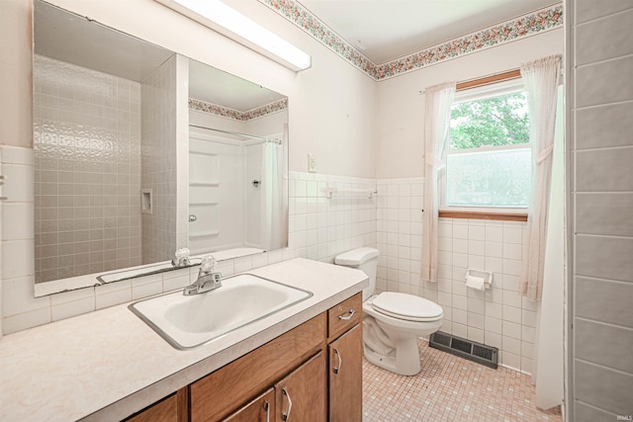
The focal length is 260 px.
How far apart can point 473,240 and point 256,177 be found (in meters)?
1.71

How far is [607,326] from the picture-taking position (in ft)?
1.93

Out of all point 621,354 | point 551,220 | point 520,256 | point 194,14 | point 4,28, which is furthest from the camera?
point 520,256

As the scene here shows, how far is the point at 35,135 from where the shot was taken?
815 mm

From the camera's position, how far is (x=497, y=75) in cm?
191

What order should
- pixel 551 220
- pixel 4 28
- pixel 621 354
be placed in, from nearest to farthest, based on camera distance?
pixel 621 354
pixel 4 28
pixel 551 220

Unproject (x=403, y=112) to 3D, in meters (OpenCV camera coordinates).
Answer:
(0.77, -0.88, 2.35)

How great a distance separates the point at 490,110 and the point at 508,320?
1.58 meters

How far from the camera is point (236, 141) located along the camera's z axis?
138cm

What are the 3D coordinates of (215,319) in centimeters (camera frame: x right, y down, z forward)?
(-43, 46, 110)

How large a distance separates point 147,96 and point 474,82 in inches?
85.1

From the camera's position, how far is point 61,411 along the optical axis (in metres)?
0.48

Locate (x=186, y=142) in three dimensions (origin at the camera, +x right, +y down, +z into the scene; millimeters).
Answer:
(-585, -307, 1183)

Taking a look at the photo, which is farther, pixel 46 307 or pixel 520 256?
pixel 520 256

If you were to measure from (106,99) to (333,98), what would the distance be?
145 centimetres

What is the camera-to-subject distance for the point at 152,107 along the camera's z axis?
107 cm

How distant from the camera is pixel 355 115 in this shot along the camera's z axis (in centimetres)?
225

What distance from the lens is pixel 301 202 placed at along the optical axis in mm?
1730

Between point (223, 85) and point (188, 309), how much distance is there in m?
1.05

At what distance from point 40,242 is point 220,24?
1133mm

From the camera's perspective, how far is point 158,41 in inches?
42.9

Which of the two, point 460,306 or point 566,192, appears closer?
point 566,192

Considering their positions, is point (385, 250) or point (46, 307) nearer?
point (46, 307)
